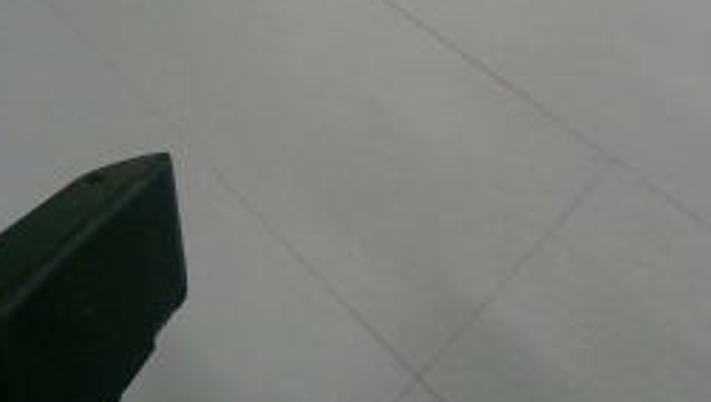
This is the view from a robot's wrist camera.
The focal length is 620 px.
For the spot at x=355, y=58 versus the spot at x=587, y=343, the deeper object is the spot at x=355, y=58.
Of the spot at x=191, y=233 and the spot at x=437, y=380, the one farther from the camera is the spot at x=191, y=233.
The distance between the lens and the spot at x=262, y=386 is 18.9 cm.
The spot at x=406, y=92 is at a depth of 21.9 cm.
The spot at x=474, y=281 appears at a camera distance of 18.8 cm.
